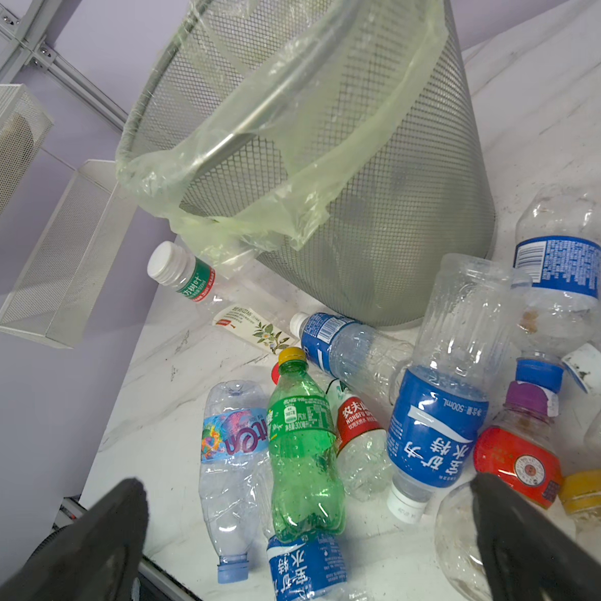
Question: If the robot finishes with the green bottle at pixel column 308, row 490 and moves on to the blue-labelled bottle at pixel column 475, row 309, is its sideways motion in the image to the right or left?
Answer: right

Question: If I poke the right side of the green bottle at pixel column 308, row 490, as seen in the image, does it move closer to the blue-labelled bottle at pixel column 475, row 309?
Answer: no

